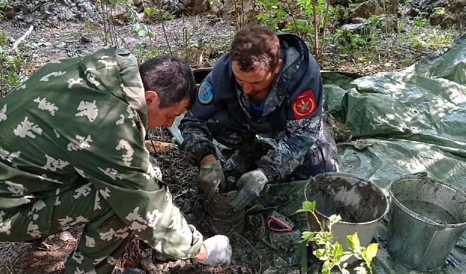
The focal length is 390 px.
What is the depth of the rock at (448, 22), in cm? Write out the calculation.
Edge pixels: (441, 21), (457, 21)
Real span ≈ 26.7 cm
Span in the image = 457 - 441 = 16 px
Depth = focal length × real span / span in the image = 390 × 26.7 / 16 = 650.8 cm
